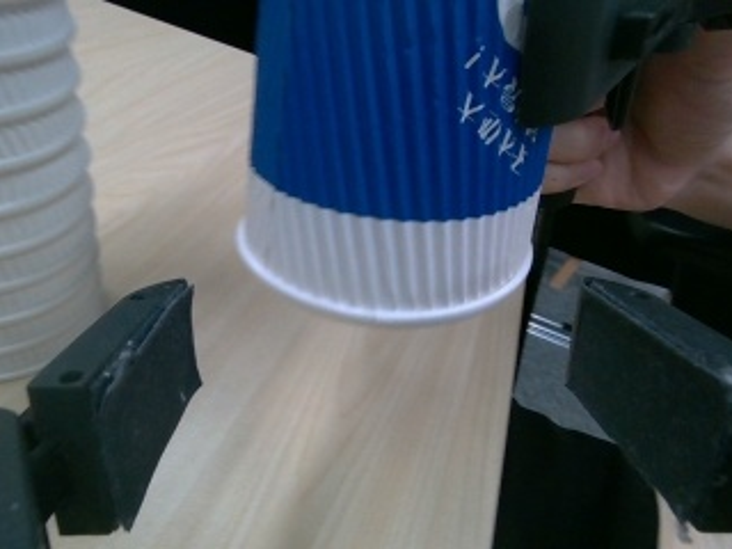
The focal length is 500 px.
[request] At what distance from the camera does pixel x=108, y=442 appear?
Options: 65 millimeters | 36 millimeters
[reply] 65 millimeters
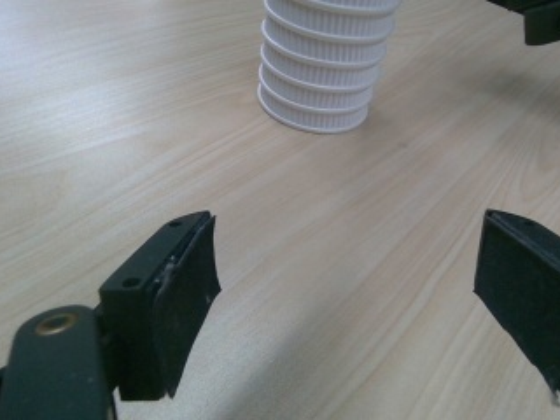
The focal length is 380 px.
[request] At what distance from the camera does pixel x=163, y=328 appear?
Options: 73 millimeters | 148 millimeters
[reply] 73 millimeters
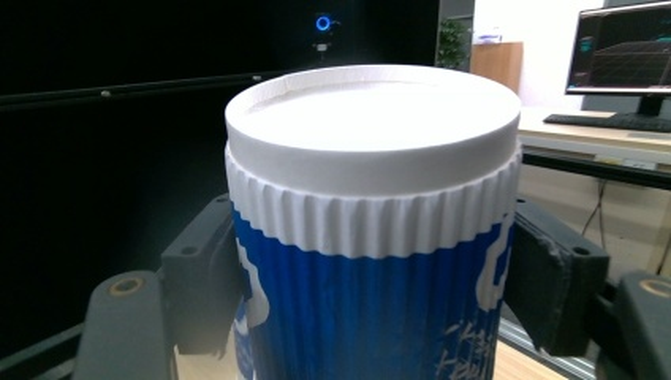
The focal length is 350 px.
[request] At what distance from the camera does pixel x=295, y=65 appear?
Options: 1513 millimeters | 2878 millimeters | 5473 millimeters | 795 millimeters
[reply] 1513 millimeters
